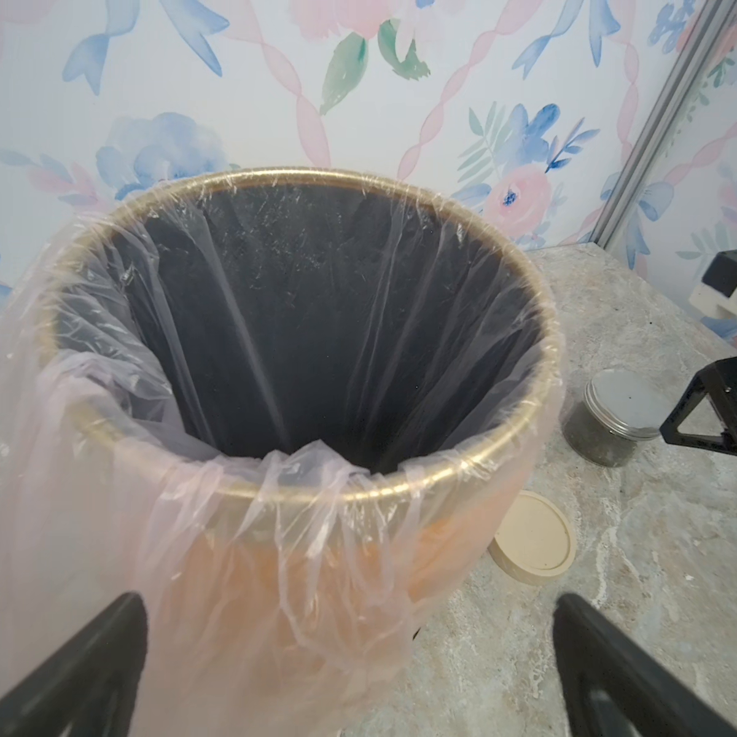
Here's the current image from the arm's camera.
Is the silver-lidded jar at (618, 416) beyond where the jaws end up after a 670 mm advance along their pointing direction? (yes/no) no
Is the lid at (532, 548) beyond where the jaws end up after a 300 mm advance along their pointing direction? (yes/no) no
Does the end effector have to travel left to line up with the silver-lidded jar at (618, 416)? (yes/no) no
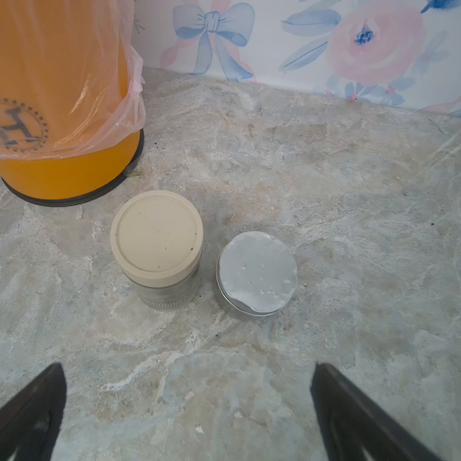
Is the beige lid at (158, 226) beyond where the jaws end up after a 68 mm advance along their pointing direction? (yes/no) yes
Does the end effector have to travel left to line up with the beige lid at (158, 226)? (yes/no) yes
